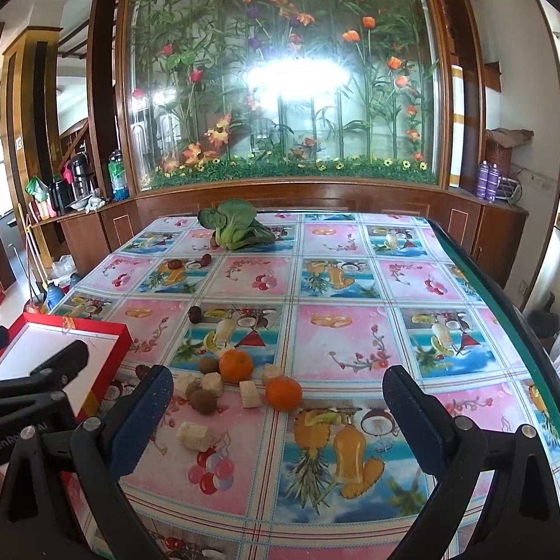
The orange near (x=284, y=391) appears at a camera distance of 228mm.
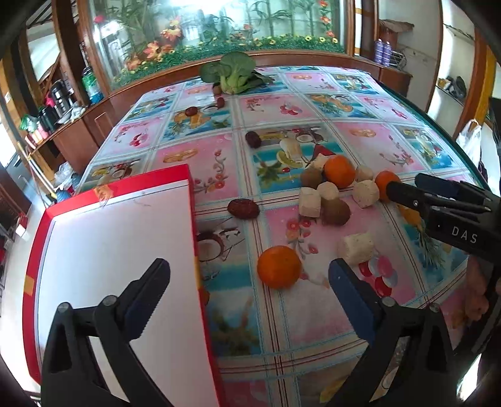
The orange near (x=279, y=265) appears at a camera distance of 127mm.
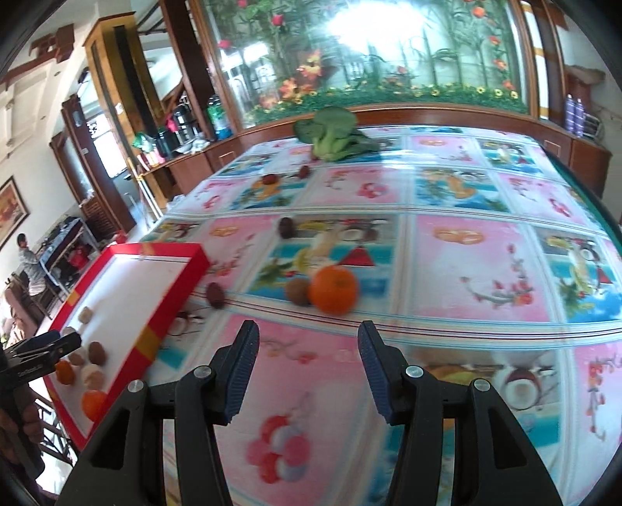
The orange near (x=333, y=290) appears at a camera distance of 160mm.
